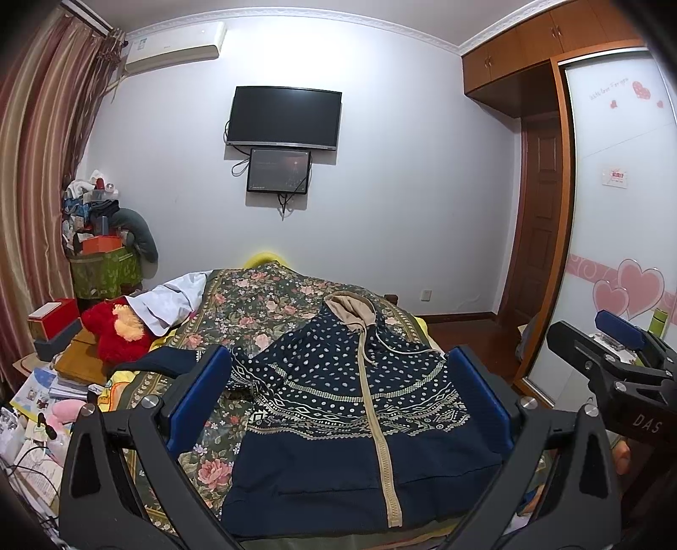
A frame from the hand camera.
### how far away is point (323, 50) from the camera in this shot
Around 4.6 feet

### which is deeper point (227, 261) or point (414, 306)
Point (414, 306)

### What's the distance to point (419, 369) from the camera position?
Around 1.8 feet

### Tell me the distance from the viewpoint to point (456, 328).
Around 6.9 feet

